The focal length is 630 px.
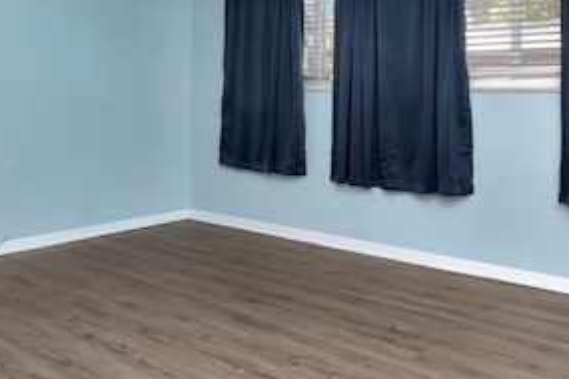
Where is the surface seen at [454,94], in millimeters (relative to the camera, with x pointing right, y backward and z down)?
(1024, -3650, -569)

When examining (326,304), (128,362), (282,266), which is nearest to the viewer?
(128,362)

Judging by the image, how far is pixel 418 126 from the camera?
388 cm

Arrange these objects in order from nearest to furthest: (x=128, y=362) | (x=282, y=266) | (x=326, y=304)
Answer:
(x=128, y=362)
(x=326, y=304)
(x=282, y=266)

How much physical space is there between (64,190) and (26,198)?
27 cm

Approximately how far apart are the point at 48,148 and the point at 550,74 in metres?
3.42

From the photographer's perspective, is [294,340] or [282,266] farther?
[282,266]

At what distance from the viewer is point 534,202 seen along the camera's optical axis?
11.3 ft

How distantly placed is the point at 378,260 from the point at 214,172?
1.77 metres

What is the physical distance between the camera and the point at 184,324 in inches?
124

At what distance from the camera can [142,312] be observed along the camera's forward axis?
131 inches

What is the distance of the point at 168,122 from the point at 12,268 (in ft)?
5.61

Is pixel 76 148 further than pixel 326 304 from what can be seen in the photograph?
Yes

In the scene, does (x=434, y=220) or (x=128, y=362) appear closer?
(x=128, y=362)

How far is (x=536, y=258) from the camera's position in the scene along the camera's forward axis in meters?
3.49

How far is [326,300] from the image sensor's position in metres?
3.43

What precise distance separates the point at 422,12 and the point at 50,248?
301cm

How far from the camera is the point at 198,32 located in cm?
535

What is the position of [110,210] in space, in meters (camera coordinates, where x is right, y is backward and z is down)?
(-1.30, -5.06, 0.14)

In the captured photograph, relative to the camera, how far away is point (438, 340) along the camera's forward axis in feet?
9.31

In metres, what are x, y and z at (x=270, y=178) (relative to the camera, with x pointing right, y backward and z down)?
(-0.09, -4.94, -0.10)

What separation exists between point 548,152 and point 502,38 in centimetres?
72

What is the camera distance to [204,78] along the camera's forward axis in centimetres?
535
